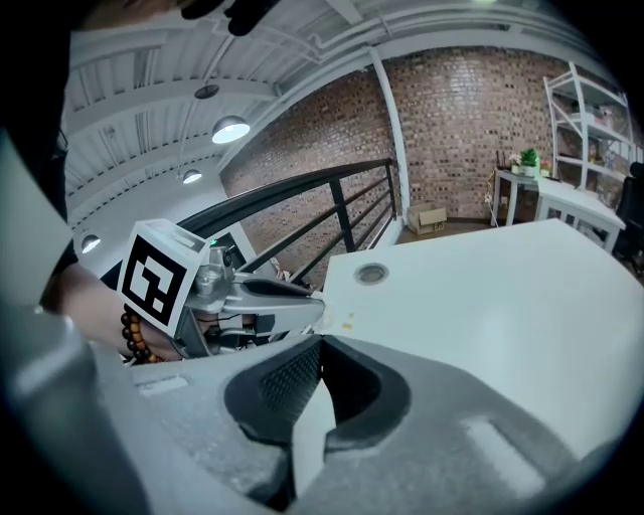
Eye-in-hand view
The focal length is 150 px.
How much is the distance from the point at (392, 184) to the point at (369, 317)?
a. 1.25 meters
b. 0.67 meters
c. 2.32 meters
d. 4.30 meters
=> c
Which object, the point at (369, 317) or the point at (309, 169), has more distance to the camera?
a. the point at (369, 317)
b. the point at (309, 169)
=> b
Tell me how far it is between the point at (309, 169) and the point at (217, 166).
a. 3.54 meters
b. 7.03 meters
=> a
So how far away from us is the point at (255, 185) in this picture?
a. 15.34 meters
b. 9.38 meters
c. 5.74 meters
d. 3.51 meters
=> d
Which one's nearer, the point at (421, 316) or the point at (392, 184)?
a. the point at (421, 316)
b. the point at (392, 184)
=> a
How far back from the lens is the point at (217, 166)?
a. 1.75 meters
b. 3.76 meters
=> b
